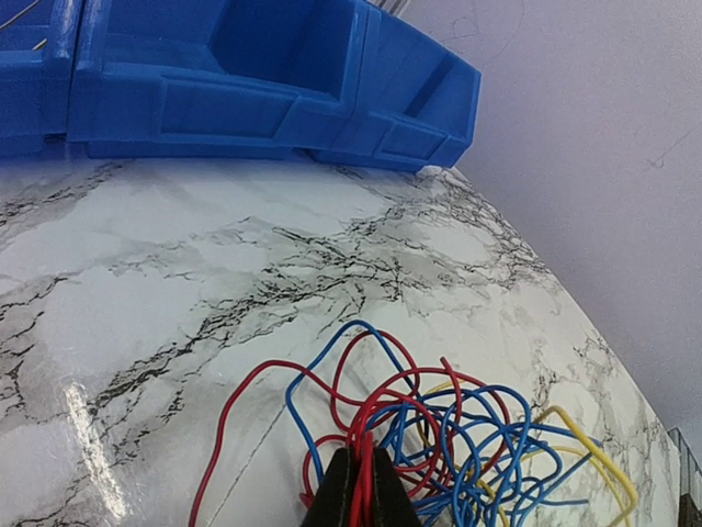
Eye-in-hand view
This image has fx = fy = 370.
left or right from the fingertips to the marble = left
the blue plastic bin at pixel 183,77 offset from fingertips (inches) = left: 3.0; up: 4.2; forward: 3.7
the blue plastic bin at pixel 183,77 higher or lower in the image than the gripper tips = higher
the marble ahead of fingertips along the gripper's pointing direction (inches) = 2.2
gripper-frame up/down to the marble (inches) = up: 1.2
